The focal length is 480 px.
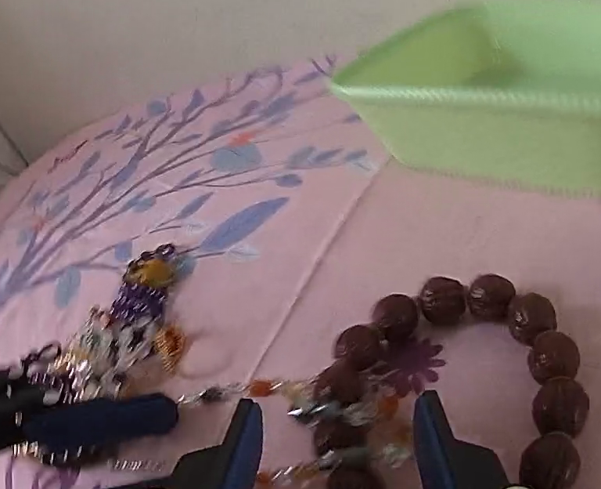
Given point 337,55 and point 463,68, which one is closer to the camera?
point 463,68

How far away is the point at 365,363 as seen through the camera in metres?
0.154

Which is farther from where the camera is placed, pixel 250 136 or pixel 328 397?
pixel 250 136

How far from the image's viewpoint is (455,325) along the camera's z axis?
158 millimetres

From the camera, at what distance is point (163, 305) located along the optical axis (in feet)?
0.772

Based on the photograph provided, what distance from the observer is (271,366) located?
6.99 inches

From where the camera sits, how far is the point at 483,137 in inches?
7.62

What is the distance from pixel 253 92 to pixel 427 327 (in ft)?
1.183

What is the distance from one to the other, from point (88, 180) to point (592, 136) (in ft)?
1.463

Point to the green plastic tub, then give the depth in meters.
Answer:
(520,127), 0.175 meters

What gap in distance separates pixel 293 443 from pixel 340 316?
55 millimetres

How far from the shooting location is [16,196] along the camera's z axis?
1.843ft

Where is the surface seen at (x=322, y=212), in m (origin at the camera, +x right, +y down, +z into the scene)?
(0.011, -0.016, 0.244)

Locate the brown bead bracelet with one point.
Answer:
[555, 354]

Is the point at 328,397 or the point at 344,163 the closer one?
the point at 328,397

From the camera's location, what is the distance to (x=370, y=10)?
384 millimetres

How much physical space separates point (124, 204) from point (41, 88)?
42.0 centimetres

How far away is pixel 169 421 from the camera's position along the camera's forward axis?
17.1cm

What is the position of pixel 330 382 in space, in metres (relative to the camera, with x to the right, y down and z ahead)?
(0.009, 0.043, 0.146)
